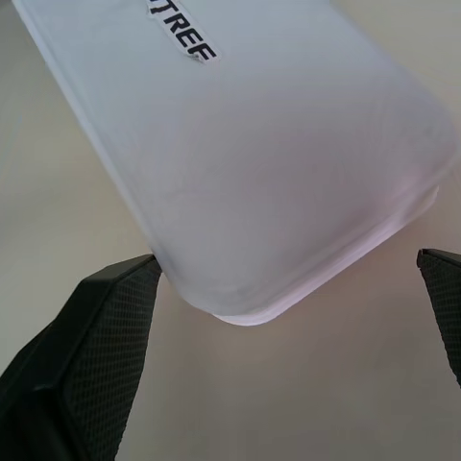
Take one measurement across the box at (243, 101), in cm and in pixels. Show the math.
Real size ≈ 9.1 cm
Endpoints: (112, 177), (363, 33)
Apparent size = √((363 − 112)² + (177 − 33)²) = 289 px
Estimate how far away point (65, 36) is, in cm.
13.0
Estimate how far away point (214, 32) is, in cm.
12.8
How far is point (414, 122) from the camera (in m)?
0.10
